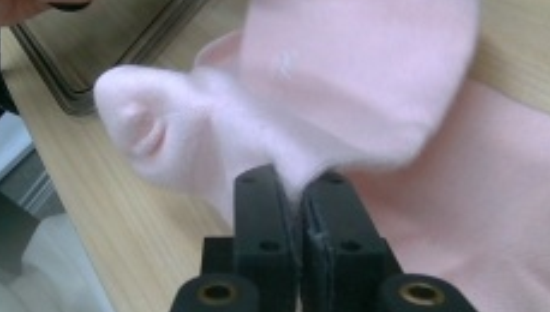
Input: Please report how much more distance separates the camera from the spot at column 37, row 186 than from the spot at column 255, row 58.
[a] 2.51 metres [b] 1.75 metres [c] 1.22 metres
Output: [c]
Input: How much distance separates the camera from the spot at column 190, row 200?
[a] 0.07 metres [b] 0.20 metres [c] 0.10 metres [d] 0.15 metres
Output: [b]
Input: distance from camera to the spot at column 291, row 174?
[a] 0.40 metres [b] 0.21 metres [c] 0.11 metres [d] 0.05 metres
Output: [c]
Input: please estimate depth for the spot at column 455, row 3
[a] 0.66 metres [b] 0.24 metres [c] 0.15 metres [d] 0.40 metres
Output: [c]
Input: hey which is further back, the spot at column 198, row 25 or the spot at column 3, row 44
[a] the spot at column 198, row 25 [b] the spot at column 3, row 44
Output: [b]
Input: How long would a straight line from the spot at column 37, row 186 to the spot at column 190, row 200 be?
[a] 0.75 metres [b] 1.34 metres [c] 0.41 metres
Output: [b]
